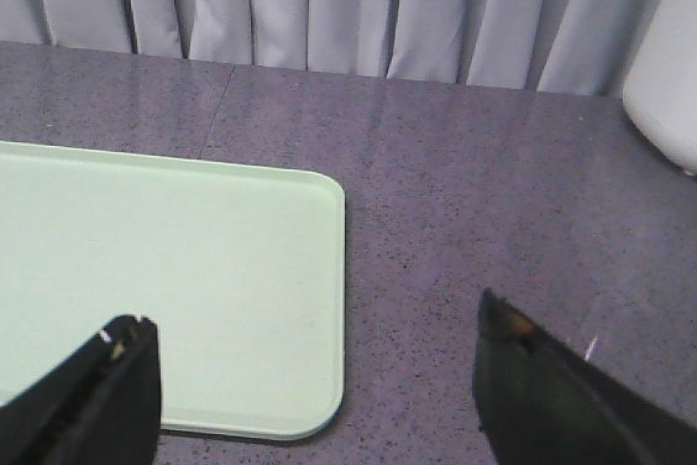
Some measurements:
How far must the fingertips go to be at the light green tray at (40, 241) (centimetres)? ~39.1 cm.
